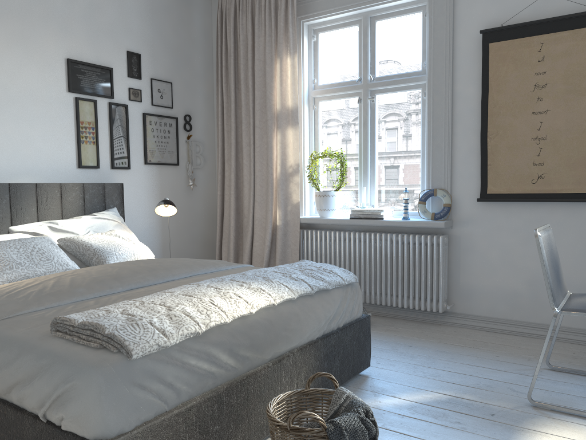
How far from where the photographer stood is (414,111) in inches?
151

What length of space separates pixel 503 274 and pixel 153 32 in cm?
330

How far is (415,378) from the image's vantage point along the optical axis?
263cm

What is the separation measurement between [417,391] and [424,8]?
2719 millimetres

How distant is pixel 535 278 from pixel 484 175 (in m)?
0.75

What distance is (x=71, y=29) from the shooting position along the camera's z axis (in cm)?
358

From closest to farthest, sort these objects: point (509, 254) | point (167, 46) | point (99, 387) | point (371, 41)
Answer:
1. point (99, 387)
2. point (509, 254)
3. point (371, 41)
4. point (167, 46)

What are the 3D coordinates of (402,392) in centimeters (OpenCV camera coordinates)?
(53, 79, 247)

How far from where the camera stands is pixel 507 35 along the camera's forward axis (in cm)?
327

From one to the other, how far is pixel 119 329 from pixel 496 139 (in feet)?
9.10

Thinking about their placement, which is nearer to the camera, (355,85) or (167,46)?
(355,85)

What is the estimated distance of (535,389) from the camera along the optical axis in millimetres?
2476

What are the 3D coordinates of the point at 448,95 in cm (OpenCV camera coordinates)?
(108, -93, 354)

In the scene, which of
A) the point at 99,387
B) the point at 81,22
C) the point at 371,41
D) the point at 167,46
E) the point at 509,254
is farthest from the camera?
the point at 167,46

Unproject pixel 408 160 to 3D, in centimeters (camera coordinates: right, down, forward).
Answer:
(88, -53, 389)

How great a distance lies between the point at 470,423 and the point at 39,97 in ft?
10.6

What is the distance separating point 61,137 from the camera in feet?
11.6

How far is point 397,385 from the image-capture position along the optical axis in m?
2.55

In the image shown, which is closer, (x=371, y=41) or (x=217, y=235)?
(x=371, y=41)

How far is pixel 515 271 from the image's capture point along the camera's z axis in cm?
340

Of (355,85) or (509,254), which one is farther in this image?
(355,85)

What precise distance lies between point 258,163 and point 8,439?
2924 mm

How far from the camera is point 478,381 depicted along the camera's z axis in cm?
258
